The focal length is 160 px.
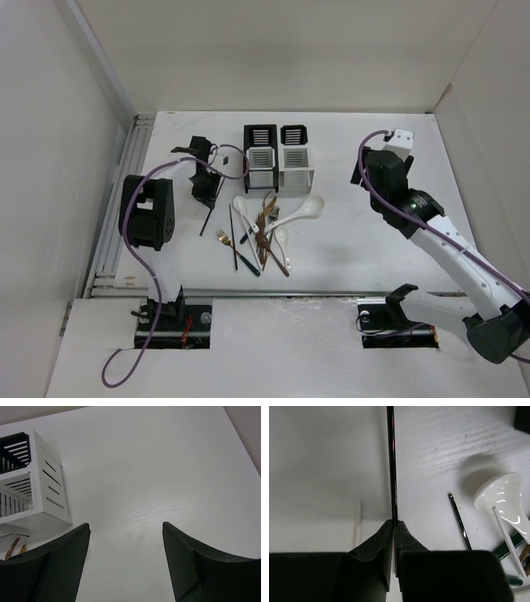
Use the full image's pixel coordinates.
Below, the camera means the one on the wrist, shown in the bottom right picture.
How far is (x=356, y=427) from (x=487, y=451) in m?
0.097

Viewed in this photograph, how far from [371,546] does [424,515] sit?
0.081 meters

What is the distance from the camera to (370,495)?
13.3 cm

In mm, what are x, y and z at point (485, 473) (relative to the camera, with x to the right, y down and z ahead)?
(71, -28, 133)

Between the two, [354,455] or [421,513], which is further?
[421,513]

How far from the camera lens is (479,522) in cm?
17.2

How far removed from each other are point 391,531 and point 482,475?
0.089 meters

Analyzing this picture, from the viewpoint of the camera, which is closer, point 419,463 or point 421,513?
point 419,463

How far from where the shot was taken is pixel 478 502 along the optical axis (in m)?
0.133

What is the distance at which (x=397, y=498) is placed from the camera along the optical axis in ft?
0.454

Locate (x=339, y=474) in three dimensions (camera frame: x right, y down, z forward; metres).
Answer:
(-0.046, -0.024, 0.118)

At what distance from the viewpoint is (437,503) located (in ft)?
0.486

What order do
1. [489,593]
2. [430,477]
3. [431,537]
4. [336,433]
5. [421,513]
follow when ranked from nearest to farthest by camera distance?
[489,593] → [336,433] → [430,477] → [421,513] → [431,537]

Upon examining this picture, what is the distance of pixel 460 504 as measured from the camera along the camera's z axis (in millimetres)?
152

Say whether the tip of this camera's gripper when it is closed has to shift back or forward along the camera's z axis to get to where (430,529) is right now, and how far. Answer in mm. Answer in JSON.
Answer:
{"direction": "forward", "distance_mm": 20}

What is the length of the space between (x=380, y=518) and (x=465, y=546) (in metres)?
0.116

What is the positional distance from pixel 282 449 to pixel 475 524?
18.4cm

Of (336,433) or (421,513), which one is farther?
(421,513)

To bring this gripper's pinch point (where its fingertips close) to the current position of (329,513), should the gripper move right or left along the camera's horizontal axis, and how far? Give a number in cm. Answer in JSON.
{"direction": "left", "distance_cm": 5.7}

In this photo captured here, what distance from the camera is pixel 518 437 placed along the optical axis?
117 mm

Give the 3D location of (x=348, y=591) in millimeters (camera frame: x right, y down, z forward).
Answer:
(-13, 20, 38)

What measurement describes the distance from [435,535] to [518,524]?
90mm

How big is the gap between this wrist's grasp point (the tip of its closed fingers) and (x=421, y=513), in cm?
2.8

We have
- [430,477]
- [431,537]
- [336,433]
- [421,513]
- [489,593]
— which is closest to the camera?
[489,593]

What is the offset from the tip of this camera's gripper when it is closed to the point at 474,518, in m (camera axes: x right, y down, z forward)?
(0.083, -0.003, 0.018)

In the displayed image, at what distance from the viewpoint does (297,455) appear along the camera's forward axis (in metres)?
0.106

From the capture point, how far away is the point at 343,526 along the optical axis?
151 millimetres
